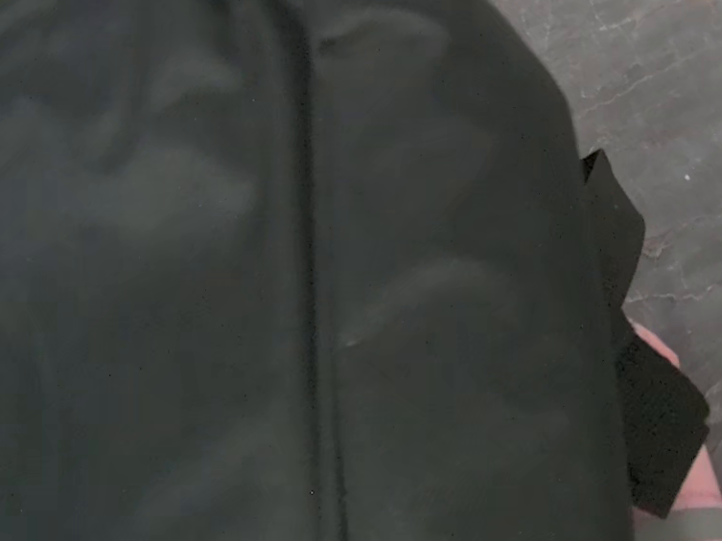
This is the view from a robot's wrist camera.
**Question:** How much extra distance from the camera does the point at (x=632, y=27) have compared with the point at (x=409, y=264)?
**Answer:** about 0.219 meters

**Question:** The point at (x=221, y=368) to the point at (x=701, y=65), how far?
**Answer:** about 0.263 meters

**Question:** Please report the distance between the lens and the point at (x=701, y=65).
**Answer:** about 0.274 meters

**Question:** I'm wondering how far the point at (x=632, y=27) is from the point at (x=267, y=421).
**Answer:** about 0.288 meters

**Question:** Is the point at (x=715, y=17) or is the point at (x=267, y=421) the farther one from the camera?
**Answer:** the point at (x=715, y=17)

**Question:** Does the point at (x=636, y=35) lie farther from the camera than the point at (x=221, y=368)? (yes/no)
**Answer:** yes

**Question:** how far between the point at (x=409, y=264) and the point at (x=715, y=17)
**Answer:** about 0.272 meters

